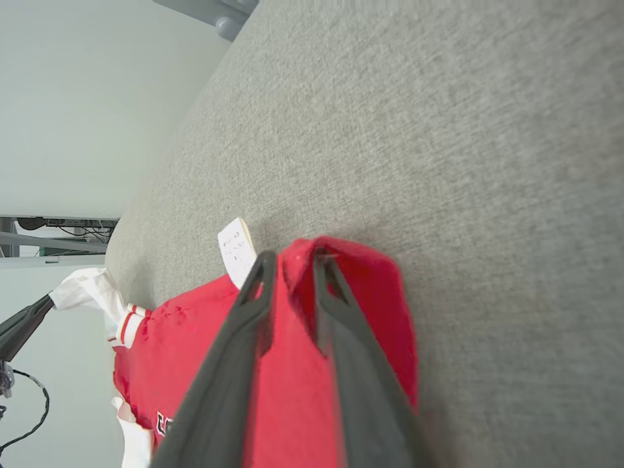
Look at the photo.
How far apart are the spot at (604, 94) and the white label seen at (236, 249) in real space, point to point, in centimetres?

13.2 centimetres.

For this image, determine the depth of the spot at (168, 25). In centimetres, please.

50.1 centimetres.

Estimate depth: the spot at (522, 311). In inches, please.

3.4 inches.

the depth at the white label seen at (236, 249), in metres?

0.149 metres.

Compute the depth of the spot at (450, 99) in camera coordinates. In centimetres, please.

10.3 centimetres.

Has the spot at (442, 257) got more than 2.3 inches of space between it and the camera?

Yes.

